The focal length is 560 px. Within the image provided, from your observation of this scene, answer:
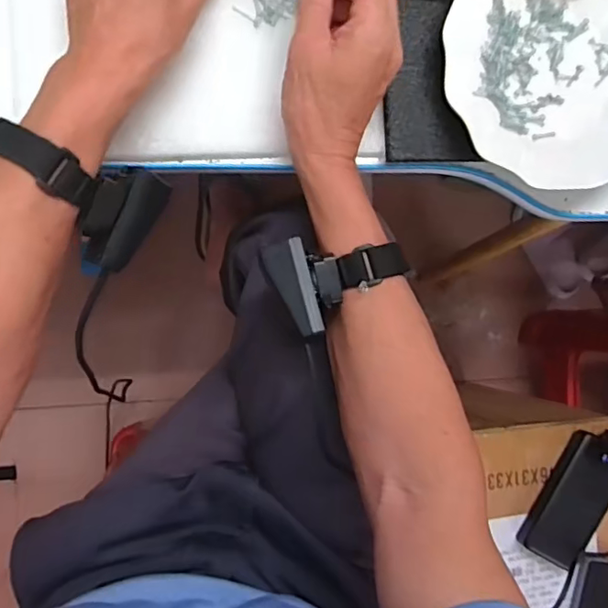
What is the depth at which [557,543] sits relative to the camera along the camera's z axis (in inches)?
24.60

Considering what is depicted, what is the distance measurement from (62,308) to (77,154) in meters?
0.749

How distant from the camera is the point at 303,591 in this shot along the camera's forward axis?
0.450 m

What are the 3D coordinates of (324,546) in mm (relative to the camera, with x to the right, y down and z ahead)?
(17, 200, 445)

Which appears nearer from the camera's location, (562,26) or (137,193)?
(137,193)

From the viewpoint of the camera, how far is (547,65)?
0.444m

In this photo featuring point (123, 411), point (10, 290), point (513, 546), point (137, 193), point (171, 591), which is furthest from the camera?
point (123, 411)

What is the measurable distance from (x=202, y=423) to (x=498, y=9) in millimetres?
407

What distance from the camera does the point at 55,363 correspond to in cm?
102.8

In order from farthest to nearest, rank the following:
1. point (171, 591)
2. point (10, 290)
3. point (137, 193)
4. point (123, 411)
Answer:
point (123, 411) → point (171, 591) → point (137, 193) → point (10, 290)

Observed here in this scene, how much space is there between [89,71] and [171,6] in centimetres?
6.8

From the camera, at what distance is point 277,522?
0.456 m

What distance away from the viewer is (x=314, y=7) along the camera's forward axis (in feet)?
1.219

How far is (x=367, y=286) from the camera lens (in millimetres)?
371

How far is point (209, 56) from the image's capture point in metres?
0.422

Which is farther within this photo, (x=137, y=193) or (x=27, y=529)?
(x=27, y=529)

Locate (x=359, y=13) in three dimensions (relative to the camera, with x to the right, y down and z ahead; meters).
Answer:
(0.034, -0.179, 0.359)

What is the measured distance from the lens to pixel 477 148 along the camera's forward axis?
417mm

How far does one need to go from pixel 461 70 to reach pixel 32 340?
1.154ft

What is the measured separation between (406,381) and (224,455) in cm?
20.0

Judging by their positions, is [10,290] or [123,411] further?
[123,411]

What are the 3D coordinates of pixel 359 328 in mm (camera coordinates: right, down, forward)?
(37, 17, 377)

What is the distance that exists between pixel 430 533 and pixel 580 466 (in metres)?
0.408
